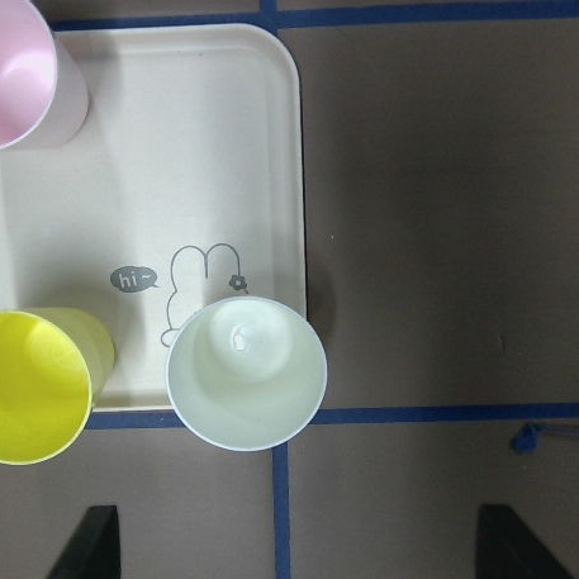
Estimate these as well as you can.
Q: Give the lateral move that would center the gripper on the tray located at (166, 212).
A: Left by 0.068 m
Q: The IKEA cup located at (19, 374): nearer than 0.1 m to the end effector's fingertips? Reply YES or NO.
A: NO
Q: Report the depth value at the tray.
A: 0.349 m
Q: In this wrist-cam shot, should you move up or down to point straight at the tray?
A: Up
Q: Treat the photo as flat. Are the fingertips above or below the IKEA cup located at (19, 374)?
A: Below
